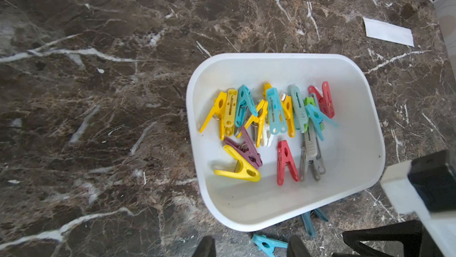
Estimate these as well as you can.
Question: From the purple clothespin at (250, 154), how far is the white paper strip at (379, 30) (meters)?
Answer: about 0.388 metres

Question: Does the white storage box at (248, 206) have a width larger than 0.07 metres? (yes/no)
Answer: yes

